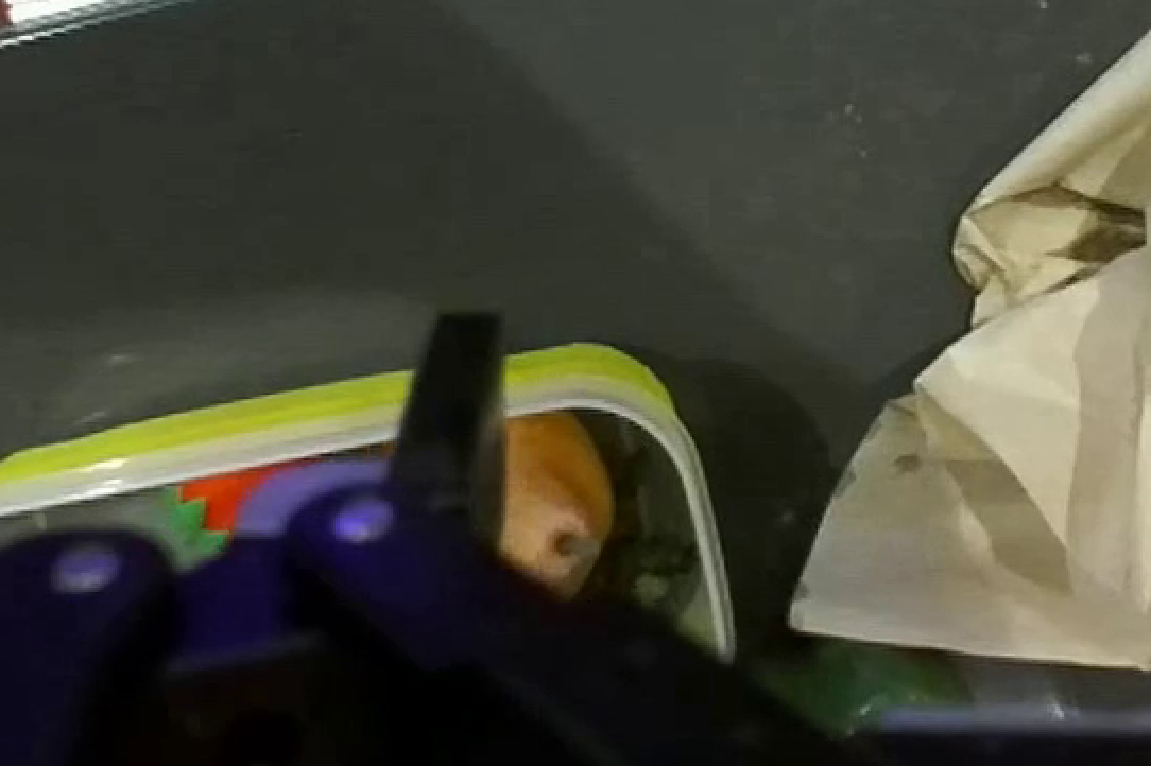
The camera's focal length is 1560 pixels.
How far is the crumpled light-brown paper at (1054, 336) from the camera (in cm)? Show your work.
Actual size ≈ 14.8 cm
Edge pixels: (1037, 135), (1083, 664)
Size in pixels = sqrt((1083 - 1037)^2 + (664 - 135)^2) = 531 px
Depth = focal length * actual size / size in pixels = 1560 * 14.8 / 531 = 43.5 cm
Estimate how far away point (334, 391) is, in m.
0.48
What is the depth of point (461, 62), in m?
0.46
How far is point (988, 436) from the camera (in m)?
0.40
